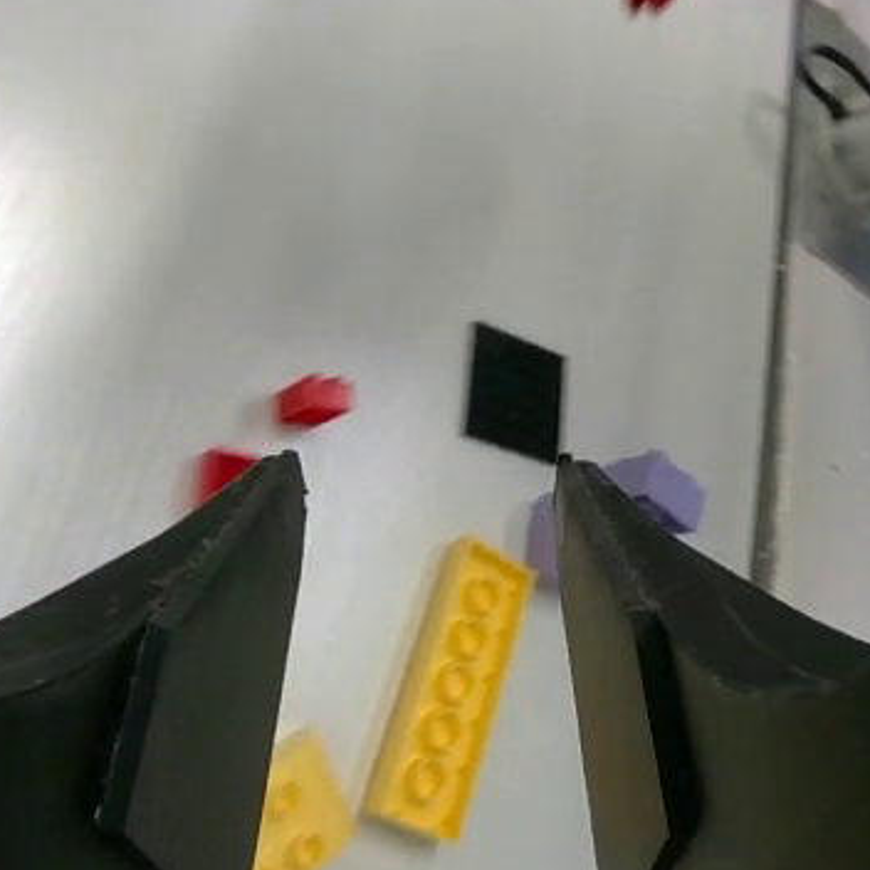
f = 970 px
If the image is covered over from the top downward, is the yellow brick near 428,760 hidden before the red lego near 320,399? no
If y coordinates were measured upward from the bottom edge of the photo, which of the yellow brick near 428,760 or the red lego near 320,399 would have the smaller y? the yellow brick
